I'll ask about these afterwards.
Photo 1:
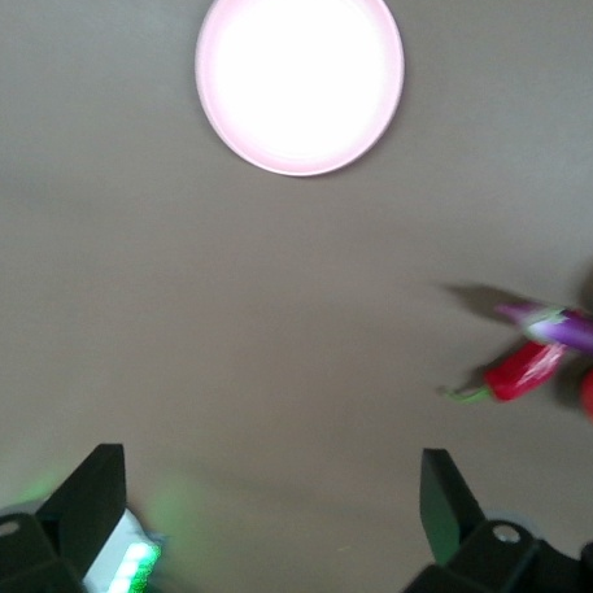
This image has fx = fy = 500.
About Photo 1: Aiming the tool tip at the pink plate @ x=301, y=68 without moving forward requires 6mm right and 250mm up.
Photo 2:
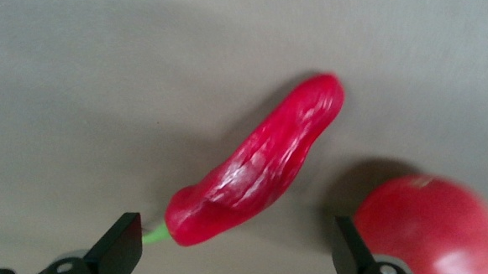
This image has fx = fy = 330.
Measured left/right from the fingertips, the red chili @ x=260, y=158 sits 12mm right.
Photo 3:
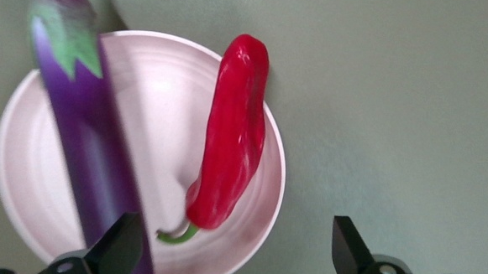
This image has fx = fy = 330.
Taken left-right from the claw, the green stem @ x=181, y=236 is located 50mm left.
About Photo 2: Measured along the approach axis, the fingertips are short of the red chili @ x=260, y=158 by 21mm.
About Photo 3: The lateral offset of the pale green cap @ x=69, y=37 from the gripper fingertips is 90mm left.
